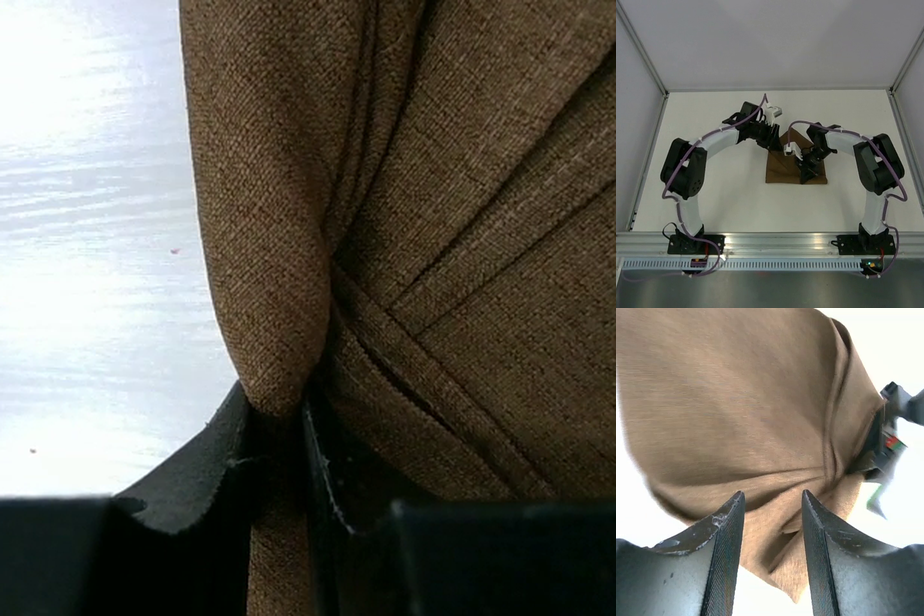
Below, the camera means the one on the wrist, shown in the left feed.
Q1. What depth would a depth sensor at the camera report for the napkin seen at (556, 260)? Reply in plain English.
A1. Looks like 122 millimeters.

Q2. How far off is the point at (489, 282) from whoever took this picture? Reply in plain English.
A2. 128 millimeters from the camera.

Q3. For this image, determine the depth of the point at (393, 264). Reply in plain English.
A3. It's roughly 133 millimeters from the lens.

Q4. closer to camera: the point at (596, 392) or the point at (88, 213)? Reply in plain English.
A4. The point at (596, 392) is closer to the camera.

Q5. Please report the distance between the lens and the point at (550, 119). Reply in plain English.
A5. About 114 millimeters.

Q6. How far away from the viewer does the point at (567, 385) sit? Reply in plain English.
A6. Its depth is about 126 millimeters.

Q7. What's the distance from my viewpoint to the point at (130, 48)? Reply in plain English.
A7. Somewhere near 155 millimeters.

